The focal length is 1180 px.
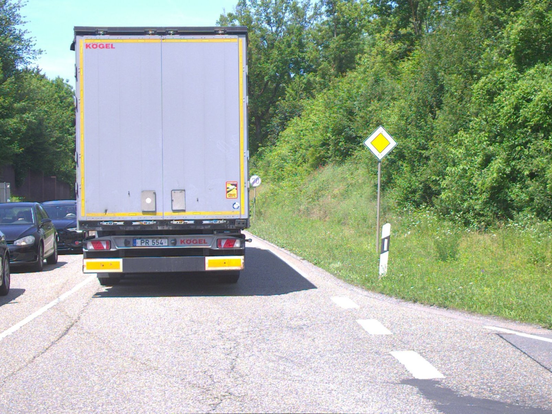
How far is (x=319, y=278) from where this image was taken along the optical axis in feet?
71.4

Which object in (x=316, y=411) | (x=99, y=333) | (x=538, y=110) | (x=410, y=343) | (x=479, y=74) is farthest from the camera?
(x=479, y=74)

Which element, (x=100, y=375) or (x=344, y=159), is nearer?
(x=100, y=375)

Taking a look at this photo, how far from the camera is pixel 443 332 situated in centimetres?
1354

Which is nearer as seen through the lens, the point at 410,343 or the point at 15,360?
the point at 15,360

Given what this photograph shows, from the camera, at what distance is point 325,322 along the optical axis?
48.6ft

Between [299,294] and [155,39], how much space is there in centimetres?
468

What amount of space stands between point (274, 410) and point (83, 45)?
29.6ft

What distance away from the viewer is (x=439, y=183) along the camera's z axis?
3617 cm

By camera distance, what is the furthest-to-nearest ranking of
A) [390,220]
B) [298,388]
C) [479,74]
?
[390,220]
[479,74]
[298,388]

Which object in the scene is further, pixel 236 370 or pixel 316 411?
pixel 236 370

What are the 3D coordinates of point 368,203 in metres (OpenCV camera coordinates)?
(3.36, -0.14, 42.71)

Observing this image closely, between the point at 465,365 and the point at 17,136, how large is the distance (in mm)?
69594

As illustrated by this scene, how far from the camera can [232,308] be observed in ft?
54.3

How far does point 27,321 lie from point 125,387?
5560 millimetres

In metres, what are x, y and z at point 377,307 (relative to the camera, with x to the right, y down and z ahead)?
(1.42, 1.39, 16.53)

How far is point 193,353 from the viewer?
11744 mm

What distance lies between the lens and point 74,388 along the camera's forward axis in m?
9.56

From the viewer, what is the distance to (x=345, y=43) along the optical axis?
7585 centimetres

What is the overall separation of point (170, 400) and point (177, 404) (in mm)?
172

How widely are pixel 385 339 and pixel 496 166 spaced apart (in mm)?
18092

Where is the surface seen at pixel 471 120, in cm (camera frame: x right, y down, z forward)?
(546, -239, 3307)

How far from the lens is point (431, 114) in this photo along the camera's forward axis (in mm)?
36967
